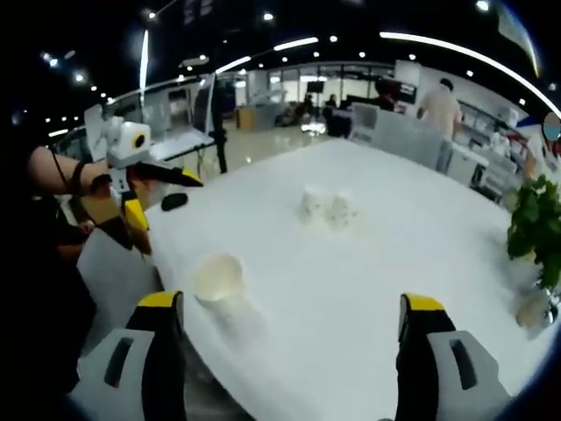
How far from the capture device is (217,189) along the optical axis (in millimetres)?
594

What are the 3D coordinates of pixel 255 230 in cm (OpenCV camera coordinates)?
(-8.0, 3.9, 42.5)

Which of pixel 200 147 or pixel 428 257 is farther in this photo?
pixel 200 147

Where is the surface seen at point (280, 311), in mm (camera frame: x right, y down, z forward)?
(-16, 155, 264)

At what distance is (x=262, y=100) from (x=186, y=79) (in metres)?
2.436

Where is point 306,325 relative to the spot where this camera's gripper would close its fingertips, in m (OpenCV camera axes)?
(0.013, 0.114, 0.115)

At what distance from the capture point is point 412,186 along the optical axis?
623 millimetres

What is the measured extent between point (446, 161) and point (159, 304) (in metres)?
2.465

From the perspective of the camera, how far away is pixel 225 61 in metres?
3.771

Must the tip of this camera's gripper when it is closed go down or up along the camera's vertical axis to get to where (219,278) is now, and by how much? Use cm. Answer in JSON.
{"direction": "down", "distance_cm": 2.5}

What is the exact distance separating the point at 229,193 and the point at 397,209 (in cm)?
52.4

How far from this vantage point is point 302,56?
3898 mm

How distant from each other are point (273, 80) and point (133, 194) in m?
5.748

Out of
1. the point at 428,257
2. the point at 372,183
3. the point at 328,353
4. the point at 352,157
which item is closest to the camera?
the point at 328,353

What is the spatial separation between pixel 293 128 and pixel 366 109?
3724 mm

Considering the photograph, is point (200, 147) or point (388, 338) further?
point (200, 147)

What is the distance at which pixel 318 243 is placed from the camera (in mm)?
389

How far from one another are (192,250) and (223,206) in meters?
0.176

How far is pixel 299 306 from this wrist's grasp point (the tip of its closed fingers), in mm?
171

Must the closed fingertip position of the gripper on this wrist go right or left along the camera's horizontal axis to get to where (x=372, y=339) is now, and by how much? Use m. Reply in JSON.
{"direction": "right", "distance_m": 0.113}

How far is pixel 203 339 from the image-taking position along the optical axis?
212 millimetres

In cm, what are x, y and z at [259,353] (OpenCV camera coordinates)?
(-4.3, 19.7, 20.4)

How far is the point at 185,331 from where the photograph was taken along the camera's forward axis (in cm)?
21.7

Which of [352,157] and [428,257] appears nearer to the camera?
[428,257]

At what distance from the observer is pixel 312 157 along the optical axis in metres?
0.840

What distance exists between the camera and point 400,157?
932 millimetres

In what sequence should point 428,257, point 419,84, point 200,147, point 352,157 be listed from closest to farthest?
point 428,257 → point 200,147 → point 352,157 → point 419,84
